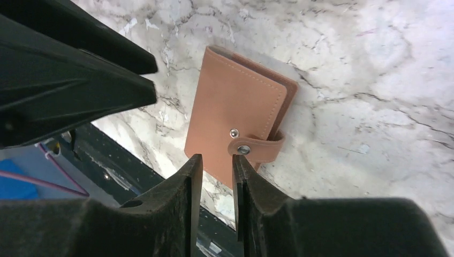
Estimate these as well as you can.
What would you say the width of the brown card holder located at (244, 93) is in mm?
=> Roughly 78 millimeters.
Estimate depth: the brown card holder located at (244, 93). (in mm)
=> Roughly 174 millimeters.
